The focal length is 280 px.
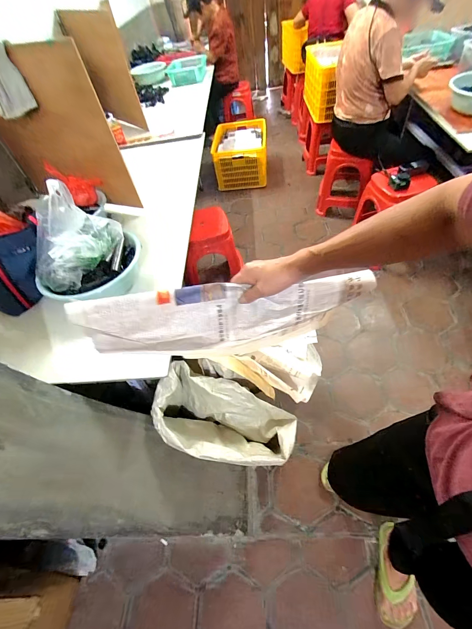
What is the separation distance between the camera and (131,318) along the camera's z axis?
471 millimetres

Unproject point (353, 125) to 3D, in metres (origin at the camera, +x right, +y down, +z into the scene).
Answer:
(0.613, -0.990, 1.489)

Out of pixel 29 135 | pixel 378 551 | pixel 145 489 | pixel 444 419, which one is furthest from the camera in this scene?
pixel 29 135

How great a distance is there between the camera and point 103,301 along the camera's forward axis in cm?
43.9

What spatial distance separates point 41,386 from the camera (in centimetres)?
63.2

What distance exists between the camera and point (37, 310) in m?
0.851

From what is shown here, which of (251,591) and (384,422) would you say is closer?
(251,591)

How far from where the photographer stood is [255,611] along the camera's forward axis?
2.910 feet

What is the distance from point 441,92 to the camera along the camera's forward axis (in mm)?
1352

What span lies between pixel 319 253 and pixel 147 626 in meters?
1.200

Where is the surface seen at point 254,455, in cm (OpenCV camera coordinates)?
(4.5, 34.3, 69.2)

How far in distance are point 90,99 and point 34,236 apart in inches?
18.27

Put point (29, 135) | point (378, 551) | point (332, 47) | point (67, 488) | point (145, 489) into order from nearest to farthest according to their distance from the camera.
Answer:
point (67, 488)
point (145, 489)
point (378, 551)
point (29, 135)
point (332, 47)

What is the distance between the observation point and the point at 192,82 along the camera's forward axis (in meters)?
2.145

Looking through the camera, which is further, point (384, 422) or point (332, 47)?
point (332, 47)

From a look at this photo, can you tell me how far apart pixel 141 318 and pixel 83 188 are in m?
0.848

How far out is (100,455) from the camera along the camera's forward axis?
67.6 cm

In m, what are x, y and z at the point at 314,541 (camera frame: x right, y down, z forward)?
(0.269, 0.773, 0.973)

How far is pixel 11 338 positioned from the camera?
83.8 centimetres

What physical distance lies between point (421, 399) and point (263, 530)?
794mm

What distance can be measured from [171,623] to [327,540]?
546 millimetres

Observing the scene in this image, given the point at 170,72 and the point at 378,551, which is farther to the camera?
the point at 170,72

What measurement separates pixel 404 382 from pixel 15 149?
1.803 meters
